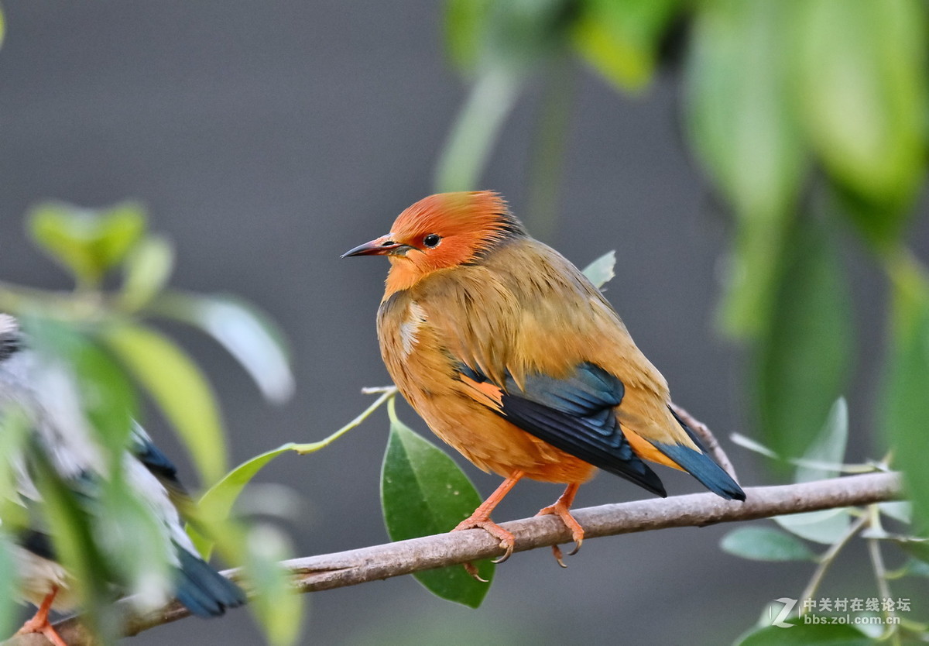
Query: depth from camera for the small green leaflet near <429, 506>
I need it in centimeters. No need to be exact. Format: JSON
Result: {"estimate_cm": 58}
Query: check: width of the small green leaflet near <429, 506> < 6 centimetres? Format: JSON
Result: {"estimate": true}
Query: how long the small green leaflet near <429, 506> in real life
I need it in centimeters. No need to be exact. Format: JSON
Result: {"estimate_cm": 8}
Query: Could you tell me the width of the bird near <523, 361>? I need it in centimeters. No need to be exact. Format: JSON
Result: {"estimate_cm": 8}
